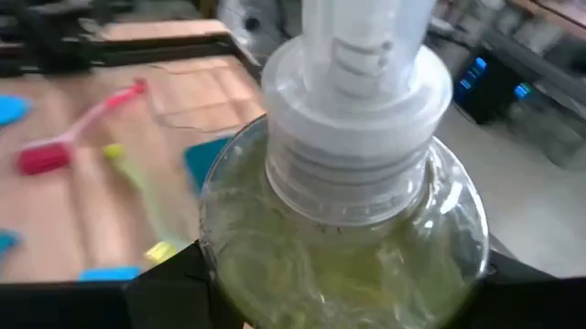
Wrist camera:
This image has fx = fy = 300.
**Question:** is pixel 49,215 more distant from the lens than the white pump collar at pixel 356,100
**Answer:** Yes.

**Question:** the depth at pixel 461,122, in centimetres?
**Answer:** 245.0 centimetres or so.

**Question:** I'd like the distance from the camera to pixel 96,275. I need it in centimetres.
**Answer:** Around 36.5 centimetres.

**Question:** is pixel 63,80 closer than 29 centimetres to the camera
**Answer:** No.

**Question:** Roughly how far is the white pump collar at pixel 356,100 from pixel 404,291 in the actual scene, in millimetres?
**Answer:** About 43 millimetres apart.

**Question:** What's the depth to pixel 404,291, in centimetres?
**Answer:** Maybe 6.5 centimetres.

